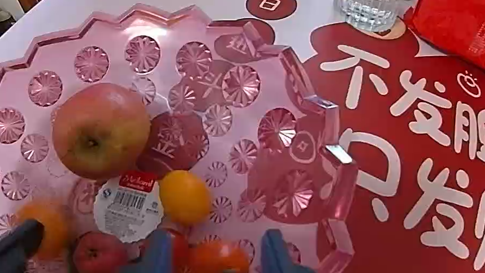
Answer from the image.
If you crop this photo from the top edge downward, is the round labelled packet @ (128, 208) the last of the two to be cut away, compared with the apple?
yes
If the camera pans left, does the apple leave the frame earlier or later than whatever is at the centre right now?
later
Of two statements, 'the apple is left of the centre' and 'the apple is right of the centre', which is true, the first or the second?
the first
